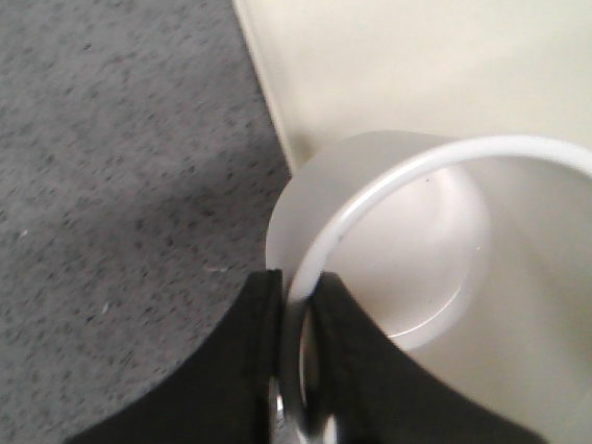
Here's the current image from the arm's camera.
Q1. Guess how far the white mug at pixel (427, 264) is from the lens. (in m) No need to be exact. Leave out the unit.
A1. 0.19

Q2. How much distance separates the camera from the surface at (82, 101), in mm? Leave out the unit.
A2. 269

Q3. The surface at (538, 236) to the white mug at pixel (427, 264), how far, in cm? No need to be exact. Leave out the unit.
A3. 4

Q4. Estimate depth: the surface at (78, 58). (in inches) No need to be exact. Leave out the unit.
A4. 11

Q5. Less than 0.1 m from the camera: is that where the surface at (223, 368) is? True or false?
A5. True

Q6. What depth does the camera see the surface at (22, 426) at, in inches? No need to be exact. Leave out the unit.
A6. 10

